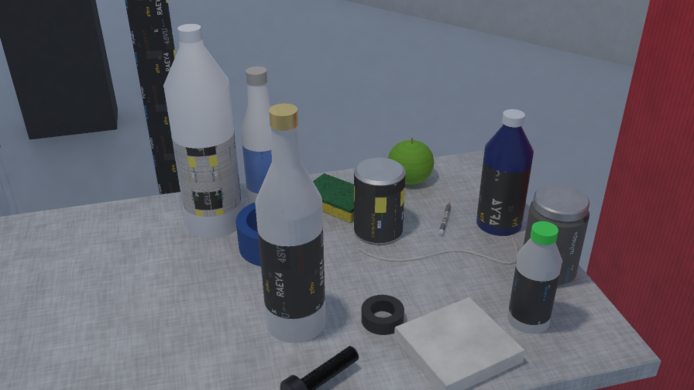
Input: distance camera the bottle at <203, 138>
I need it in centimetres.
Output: 95.9 centimeters.
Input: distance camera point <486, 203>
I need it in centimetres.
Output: 103.8 centimeters.
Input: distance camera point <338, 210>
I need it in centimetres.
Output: 108.3 centimeters.
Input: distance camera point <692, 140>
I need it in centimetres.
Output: 115.1 centimeters.
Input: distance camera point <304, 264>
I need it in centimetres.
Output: 80.5 centimeters.
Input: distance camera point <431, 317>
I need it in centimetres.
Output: 87.4 centimeters.
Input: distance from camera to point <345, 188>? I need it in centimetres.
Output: 112.0 centimeters.
